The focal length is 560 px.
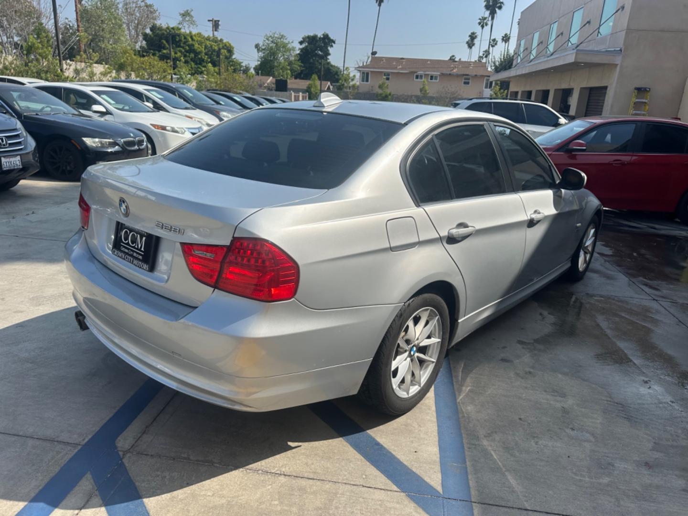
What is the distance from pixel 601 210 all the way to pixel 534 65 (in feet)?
73.3

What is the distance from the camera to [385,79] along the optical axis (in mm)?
72875

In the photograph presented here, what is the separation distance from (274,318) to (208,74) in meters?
44.5

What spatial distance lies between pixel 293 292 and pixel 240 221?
37 centimetres

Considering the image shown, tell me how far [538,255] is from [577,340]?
74cm

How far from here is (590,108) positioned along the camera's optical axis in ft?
75.5

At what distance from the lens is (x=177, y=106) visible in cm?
1407

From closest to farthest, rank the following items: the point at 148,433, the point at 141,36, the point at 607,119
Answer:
the point at 148,433
the point at 607,119
the point at 141,36

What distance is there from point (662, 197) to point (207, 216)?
8419 millimetres

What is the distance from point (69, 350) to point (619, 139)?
26.9 feet

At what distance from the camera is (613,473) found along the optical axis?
9.22 feet

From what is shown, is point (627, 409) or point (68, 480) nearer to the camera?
point (68, 480)

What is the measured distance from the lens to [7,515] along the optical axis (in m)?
2.26

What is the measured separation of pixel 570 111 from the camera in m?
24.5

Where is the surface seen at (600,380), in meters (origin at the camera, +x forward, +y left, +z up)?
(3.76, -1.72, -0.82)

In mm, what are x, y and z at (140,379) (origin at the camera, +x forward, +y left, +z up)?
(3344, 1214, -723)

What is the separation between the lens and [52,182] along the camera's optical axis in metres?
8.91

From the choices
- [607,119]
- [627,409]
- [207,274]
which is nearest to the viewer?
[207,274]

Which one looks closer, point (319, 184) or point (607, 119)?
point (319, 184)

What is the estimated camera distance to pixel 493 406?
132 inches

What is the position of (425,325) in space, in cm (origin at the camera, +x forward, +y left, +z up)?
(312, -45, -37)

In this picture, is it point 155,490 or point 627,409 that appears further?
point 627,409

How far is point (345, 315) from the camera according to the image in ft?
8.34
